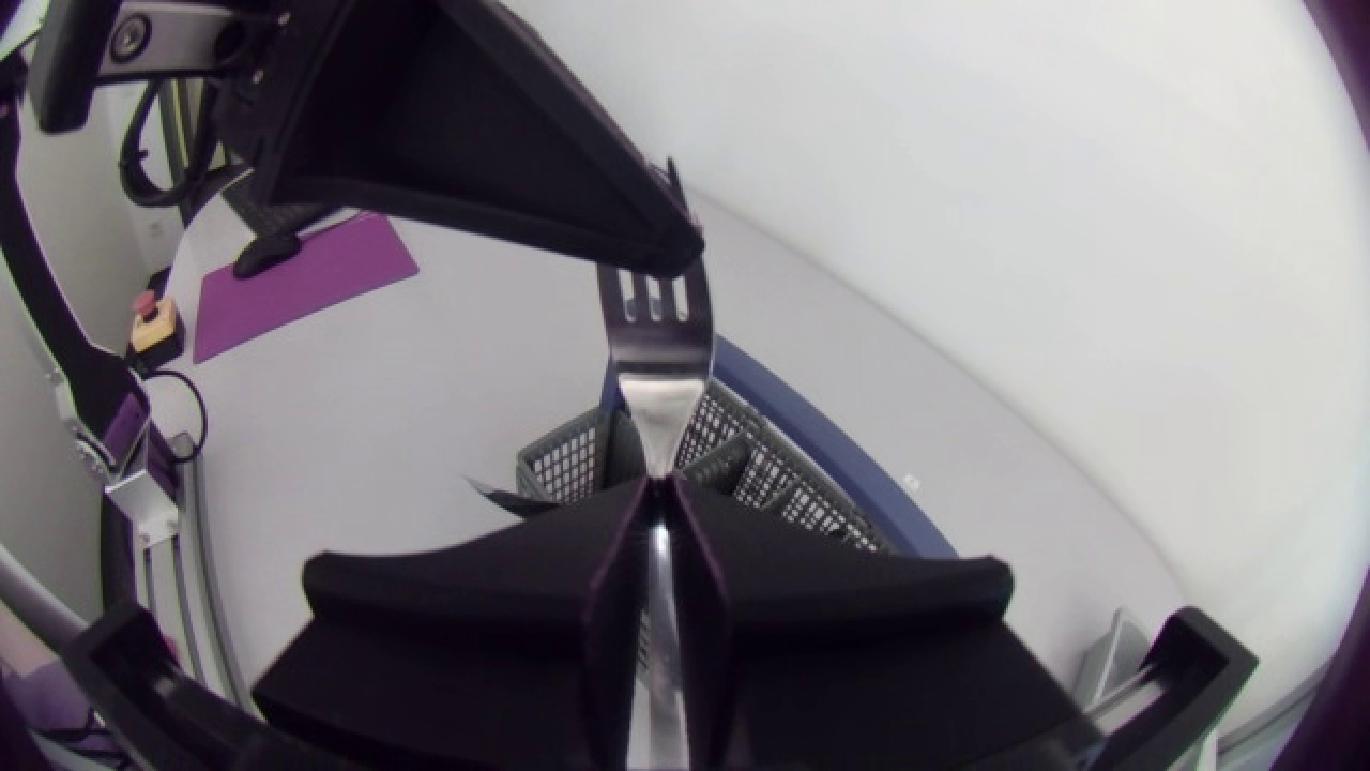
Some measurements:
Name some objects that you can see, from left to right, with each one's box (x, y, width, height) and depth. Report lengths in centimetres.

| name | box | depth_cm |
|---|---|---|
| purple mouse pad | [193, 214, 224, 150] | 60.2 |
| black keyboard | [223, 173, 117, 63] | 62.2 |
| black computer mouse | [233, 231, 69, 47] | 52.7 |
| gray plastic basket | [516, 381, 377, 172] | 31.9 |

